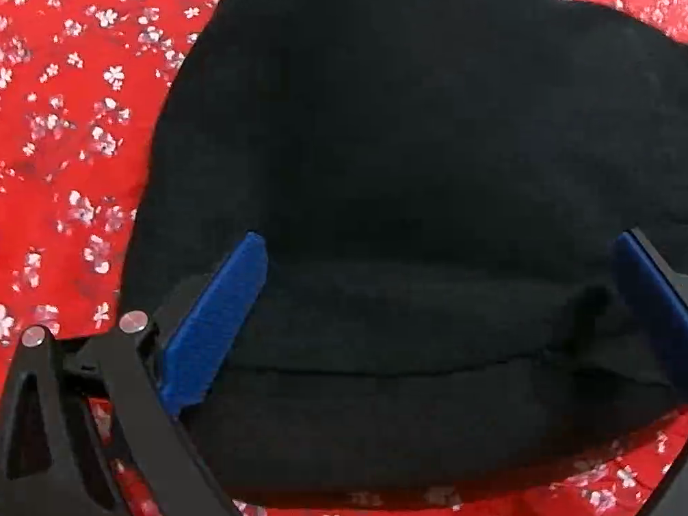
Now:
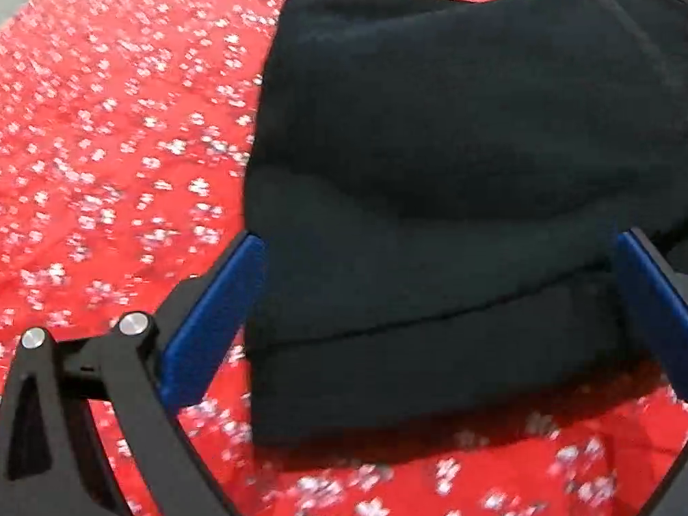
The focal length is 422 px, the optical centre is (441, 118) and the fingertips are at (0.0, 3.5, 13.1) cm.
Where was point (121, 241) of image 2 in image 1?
[8, 115]
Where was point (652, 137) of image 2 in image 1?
[635, 205]
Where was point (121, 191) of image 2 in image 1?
[28, 52]
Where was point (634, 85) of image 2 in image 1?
[634, 137]
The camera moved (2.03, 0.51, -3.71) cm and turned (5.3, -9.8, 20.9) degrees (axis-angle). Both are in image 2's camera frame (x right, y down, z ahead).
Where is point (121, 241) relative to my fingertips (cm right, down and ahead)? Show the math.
Match in image 1: (8, 115)
Lens distortion: too large to triangulate
Depth by eye ≈ 15.9 cm
Right of the camera ≈ -16.0 cm
Down from the camera ≈ 6.2 cm
From the fingertips = (right, down, depth) − fingertips = (-16.0, 6.2, 15.9) − (0.0, 3.5, 13.1) = (-16.0, 2.7, 2.8) cm
Between the fingers? no
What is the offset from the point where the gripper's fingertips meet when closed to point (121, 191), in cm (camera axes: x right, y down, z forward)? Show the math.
Match in image 1: (28, 52)
Lens distortion: too large to triangulate
Depth by eye ≈ 18.2 cm
Right of the camera ≈ -17.8 cm
Down from the camera ≈ 4.1 cm
From the fingertips = (right, down, depth) − fingertips = (-17.8, 4.1, 18.2) − (0.0, 3.5, 13.1) = (-17.8, 0.6, 5.1) cm
Between the fingers? no
